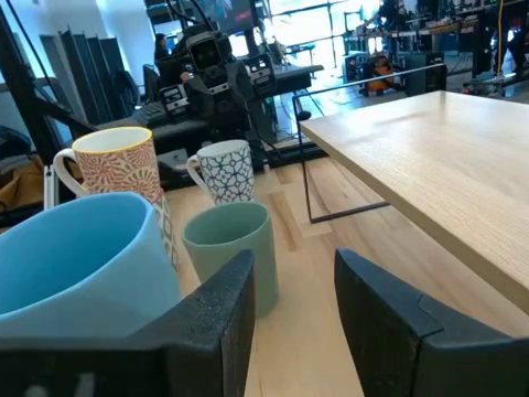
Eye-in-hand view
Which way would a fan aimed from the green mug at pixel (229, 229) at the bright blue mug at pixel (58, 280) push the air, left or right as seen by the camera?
left
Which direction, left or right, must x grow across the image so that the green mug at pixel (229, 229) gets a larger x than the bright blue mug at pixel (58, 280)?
right
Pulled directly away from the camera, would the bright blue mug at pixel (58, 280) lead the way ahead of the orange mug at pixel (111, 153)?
no
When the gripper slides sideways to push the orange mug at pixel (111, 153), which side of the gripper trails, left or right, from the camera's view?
right
